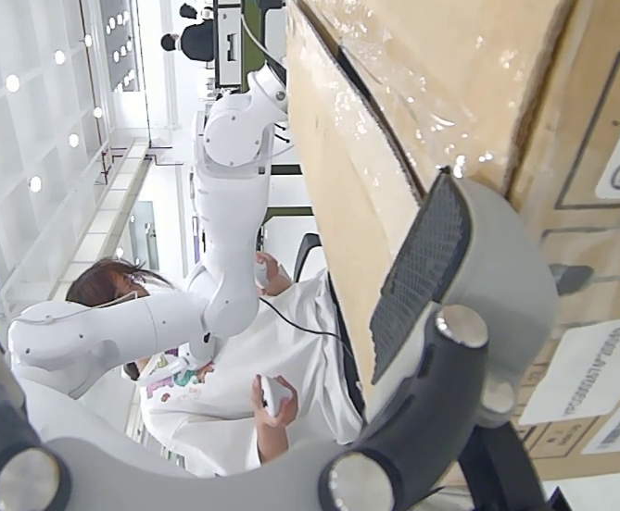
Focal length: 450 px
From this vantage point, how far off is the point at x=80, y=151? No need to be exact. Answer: In this image, the depth of the point at x=80, y=151 is roughly 652 cm.
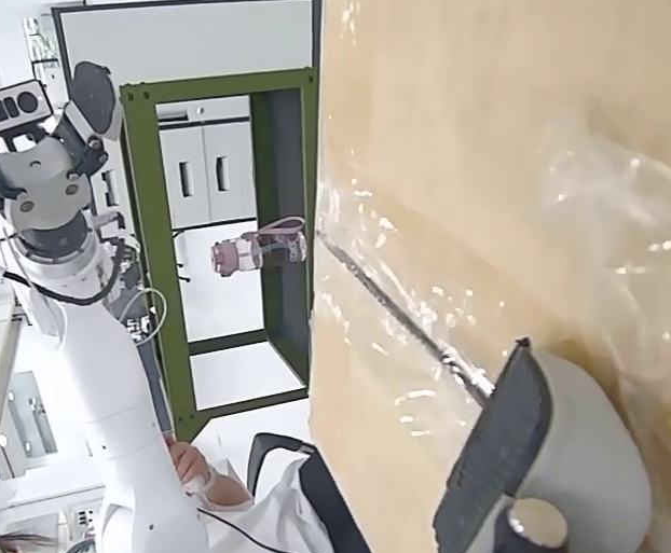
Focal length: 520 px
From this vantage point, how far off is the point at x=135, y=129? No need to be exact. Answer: In this image, the depth of the point at x=135, y=129 is roughly 82 cm.
